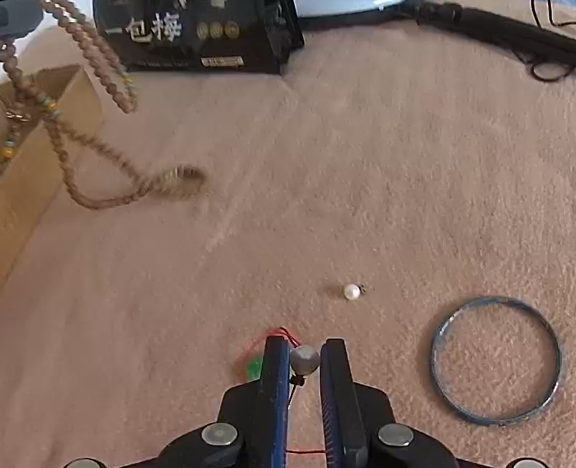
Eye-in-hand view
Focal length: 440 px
1. How far apart, point to point, are the tan blanket seen at (436, 166) and the black snack bag seen at (193, 1), in centimeters?
~29 centimeters
2. From the camera, how far is the spot at (2, 205), in centimeters?
~28 centimeters
3. Checking: how far is the small pearl earring seen at (304, 360) from my camera right now, in centimeters?
~13 centimeters
4. Is the open cardboard box seen at (20, 195) farther from the camera than the black snack bag seen at (193, 1)? (yes/no)
No
